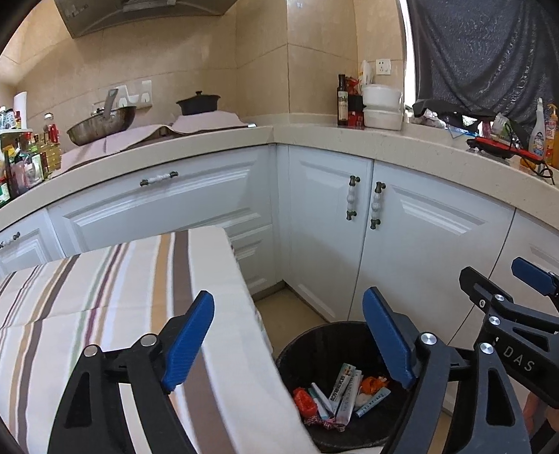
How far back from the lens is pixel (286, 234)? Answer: Depth: 91.0 cm.
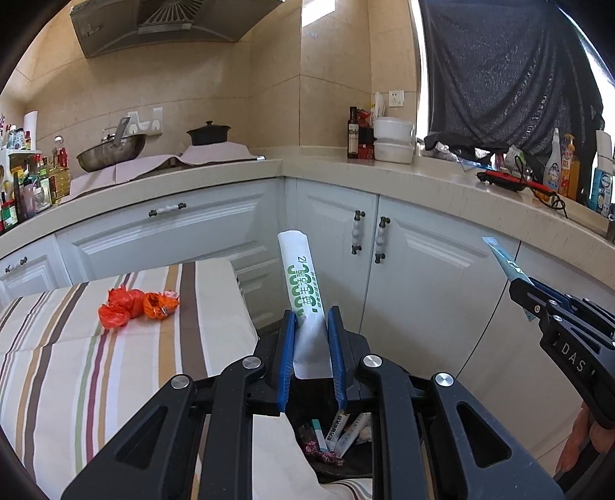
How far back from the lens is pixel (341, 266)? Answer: Depth: 70.3 cm.
